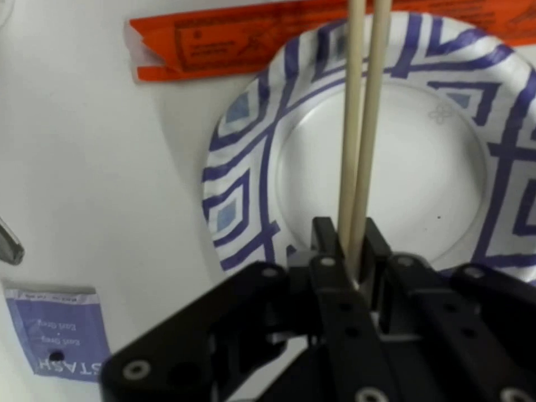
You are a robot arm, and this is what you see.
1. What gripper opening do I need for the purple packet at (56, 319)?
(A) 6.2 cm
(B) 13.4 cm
A
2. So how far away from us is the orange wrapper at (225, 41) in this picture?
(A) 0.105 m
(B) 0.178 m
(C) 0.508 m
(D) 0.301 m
B
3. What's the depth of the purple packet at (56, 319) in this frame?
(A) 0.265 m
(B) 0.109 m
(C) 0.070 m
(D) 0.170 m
A
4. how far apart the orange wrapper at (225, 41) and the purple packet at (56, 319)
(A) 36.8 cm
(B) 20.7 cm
B
